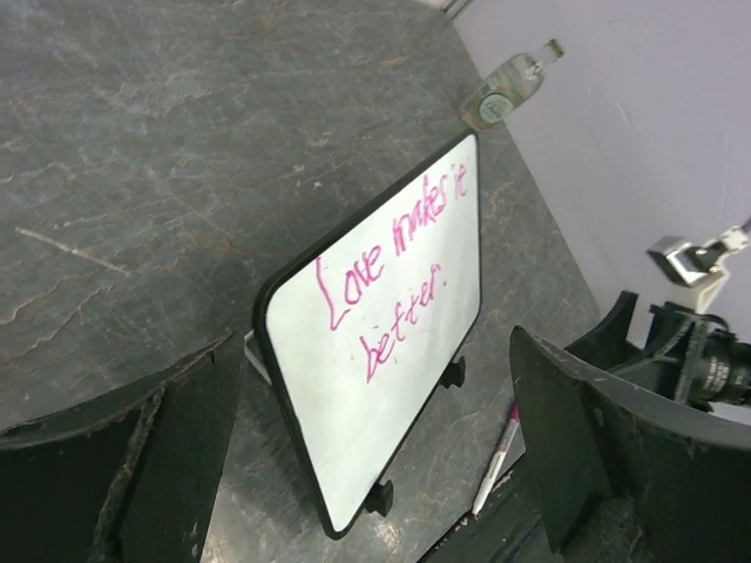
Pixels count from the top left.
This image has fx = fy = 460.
Operator: Figure out the distance from the fingertips to the whiteboard located at 364,323.
A: 3.4 centimetres
B: 1.7 centimetres
C: 14.5 centimetres
D: 7.0 centimetres
Robot: C: 14.5 centimetres
